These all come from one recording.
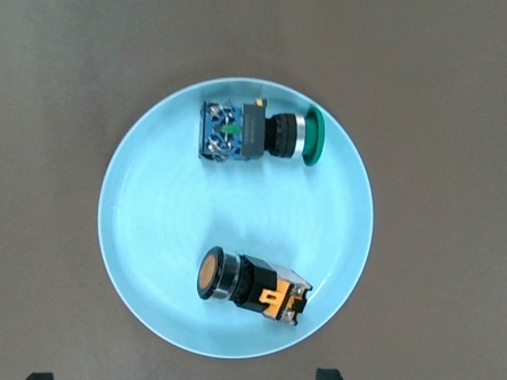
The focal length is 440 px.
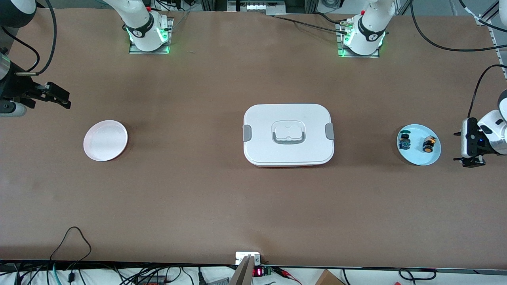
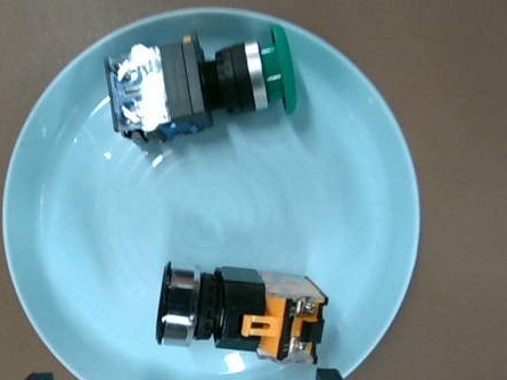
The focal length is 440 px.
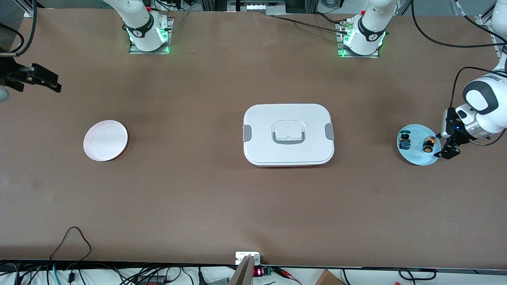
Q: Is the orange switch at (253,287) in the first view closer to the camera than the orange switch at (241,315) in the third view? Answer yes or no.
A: No
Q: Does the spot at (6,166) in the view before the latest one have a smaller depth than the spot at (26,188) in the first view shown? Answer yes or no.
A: Yes
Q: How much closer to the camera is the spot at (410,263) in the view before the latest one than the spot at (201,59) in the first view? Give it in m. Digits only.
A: 0.105
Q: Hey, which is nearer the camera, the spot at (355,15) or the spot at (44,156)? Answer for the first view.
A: spot at (44,156)
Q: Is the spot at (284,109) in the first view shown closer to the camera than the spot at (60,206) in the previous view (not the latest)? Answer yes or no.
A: No
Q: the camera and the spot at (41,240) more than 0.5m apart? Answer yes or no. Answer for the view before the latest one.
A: No
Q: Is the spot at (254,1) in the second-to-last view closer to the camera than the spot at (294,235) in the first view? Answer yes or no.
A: Yes
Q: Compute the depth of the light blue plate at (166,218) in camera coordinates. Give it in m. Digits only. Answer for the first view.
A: 0.292
